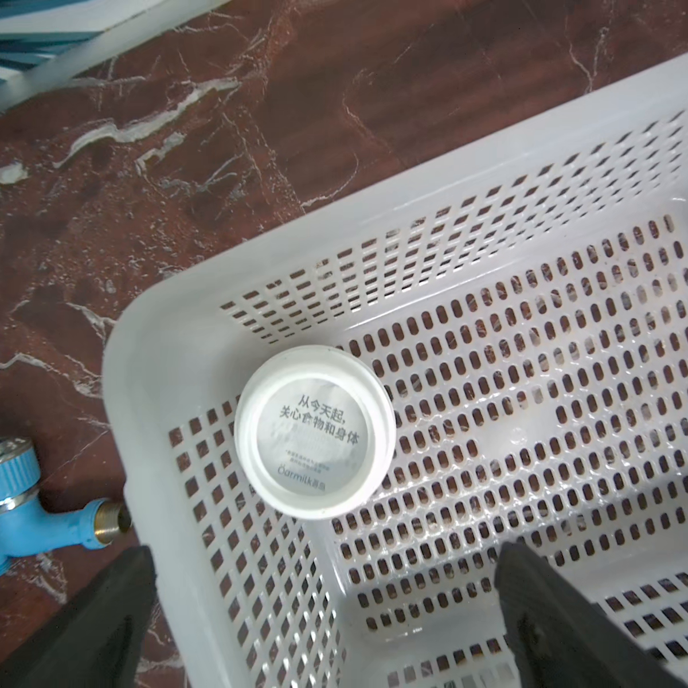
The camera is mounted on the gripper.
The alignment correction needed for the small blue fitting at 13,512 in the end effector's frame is 0.189 m to the left and 0.105 m down.
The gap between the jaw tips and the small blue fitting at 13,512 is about 0.240 m.
